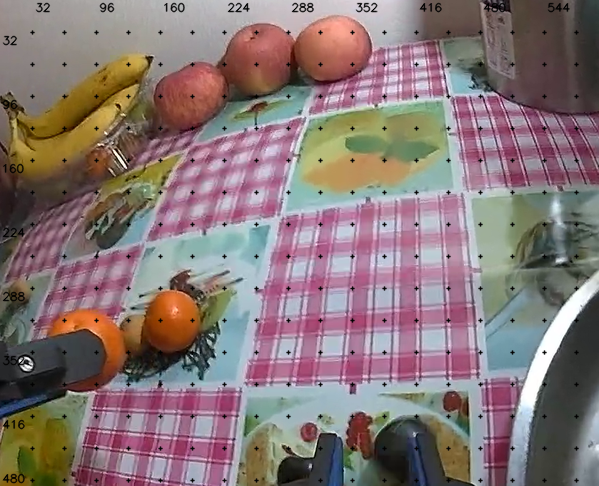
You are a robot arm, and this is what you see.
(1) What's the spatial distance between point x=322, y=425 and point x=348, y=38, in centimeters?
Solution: Roughly 33.8 centimeters in a straight line.
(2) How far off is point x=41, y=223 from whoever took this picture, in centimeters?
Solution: I'd estimate 47.3 centimeters.
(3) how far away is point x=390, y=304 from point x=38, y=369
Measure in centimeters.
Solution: They're about 17.0 centimeters apart.
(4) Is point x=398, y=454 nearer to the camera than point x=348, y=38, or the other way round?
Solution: point x=398, y=454
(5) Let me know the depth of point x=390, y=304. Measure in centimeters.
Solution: 22.5 centimeters or so.
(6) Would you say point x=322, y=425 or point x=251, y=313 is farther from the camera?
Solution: Point x=251, y=313, by depth.
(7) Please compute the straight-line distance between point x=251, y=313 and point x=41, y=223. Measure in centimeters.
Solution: Roughly 36.9 centimeters.
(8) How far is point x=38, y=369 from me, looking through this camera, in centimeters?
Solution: I'd estimate 12.1 centimeters.
